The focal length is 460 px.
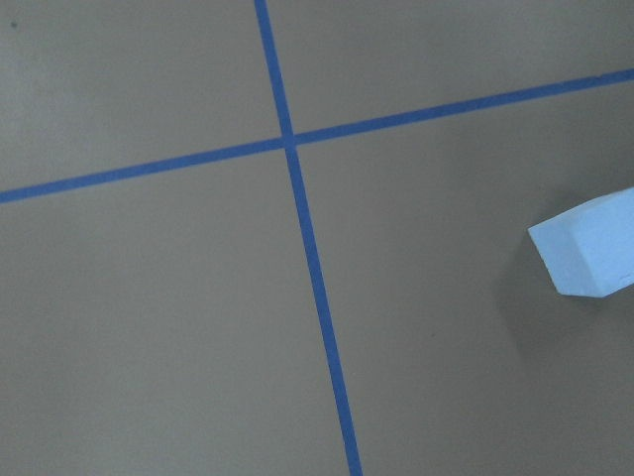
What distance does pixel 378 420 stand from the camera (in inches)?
14.39

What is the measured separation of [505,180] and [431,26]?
5.56 inches

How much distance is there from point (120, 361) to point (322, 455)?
0.18m

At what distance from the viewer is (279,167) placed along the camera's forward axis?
380mm

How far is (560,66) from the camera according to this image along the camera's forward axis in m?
0.37

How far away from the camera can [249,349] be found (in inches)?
14.56

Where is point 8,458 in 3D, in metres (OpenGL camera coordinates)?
(-0.261, -0.185, -0.386)

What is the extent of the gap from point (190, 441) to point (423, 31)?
0.38 metres

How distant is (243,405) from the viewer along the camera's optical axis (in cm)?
36.8

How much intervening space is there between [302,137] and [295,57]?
67 mm

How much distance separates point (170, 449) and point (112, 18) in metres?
0.36

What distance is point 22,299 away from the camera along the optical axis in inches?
14.94

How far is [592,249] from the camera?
12.85 inches

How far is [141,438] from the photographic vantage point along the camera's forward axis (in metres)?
0.37

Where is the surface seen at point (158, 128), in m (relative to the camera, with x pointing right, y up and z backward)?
(-0.133, 0.093, -0.385)

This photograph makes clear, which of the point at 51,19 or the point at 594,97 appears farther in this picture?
the point at 51,19

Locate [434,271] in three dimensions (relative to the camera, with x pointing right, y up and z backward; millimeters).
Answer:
(94, -25, -368)

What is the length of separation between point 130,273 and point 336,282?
16.9 cm

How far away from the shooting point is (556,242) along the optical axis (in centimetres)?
35.0

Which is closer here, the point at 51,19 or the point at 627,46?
the point at 627,46
